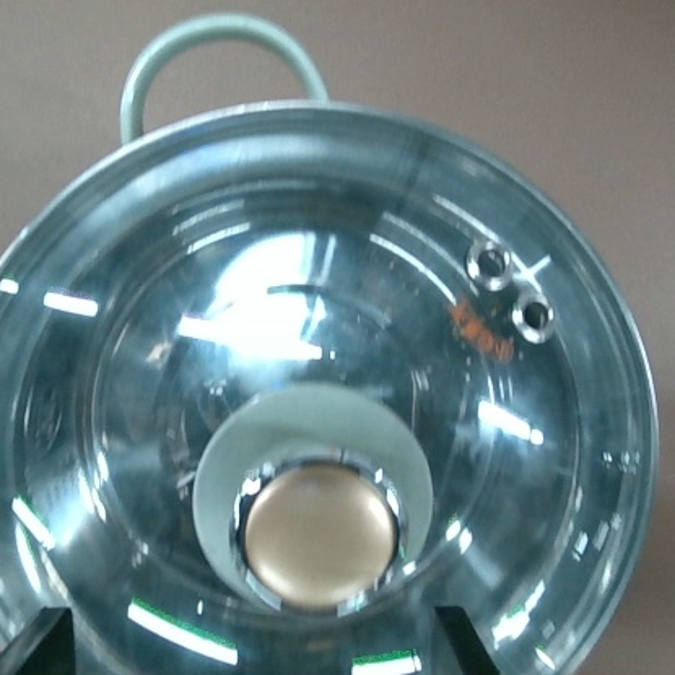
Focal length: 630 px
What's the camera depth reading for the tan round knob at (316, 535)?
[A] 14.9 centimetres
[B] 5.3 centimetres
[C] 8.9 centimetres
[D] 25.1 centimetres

[A]

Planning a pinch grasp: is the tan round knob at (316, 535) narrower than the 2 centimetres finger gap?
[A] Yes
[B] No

[B]

